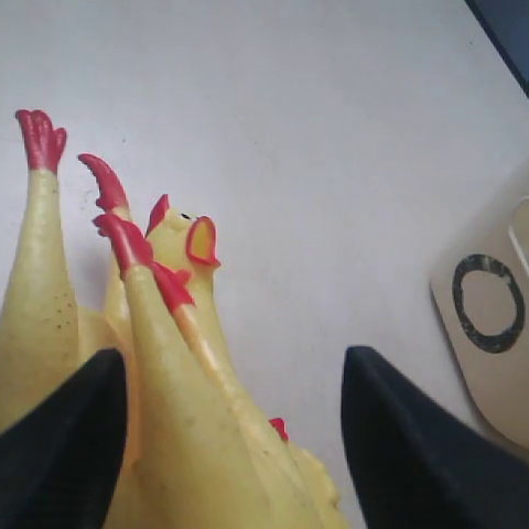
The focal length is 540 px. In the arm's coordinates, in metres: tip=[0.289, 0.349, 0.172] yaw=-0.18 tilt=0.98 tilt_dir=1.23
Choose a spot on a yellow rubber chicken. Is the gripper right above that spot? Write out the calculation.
Yellow rubber chicken: pixel (208, 463)
Going straight down, the gripper lands at: (188, 444)
Gap right in the image ~ 0.007 m
Gap up in the image ~ -0.005 m
Image right, in the arm's axes = (cos(yaw), sin(yaw)) = (cos(-0.18), sin(-0.18)) = (0.984, -0.179)
Image up, in the arm's axes = (-sin(yaw), cos(yaw)) = (0.179, 0.984)
Move = gap right * image right + gap up * image up = 0.007 * (0.984, -0.179) + (-0.005) * (0.179, 0.984) = (0.006, -0.006) m
New position = tip + move = (0.289, 0.349) + (0.006, -0.006) = (0.295, 0.343) m
Distance to move = sqrt(0.006**2 + (-0.006)**2) = 0.008 m
Lined up (within 0.02 m)? 0.008 < 0.02, so yes
